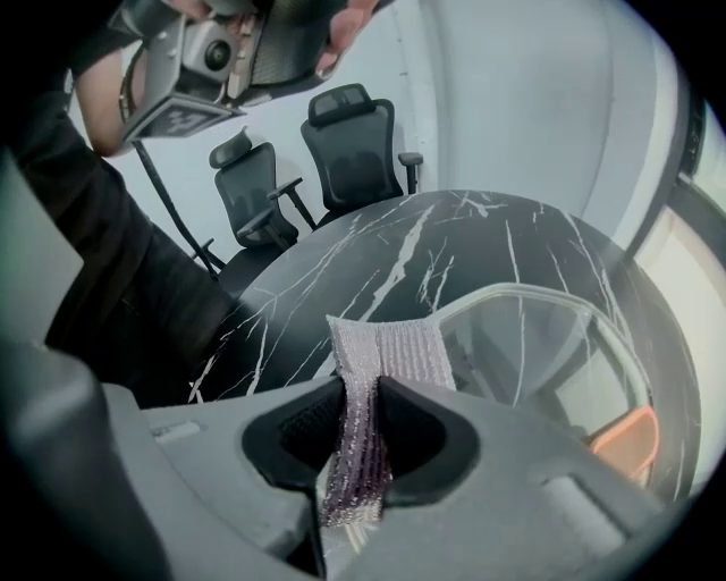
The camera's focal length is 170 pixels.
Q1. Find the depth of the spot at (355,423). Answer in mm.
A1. ~90 millimetres

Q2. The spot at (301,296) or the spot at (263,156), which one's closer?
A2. the spot at (301,296)

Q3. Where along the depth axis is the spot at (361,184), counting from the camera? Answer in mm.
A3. ~908 millimetres

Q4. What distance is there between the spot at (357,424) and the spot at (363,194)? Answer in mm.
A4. ~1080 millimetres

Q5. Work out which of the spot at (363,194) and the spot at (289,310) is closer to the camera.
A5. the spot at (289,310)

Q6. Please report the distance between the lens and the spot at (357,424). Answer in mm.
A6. ~90 millimetres

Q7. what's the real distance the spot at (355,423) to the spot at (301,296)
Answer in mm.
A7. ~163 millimetres

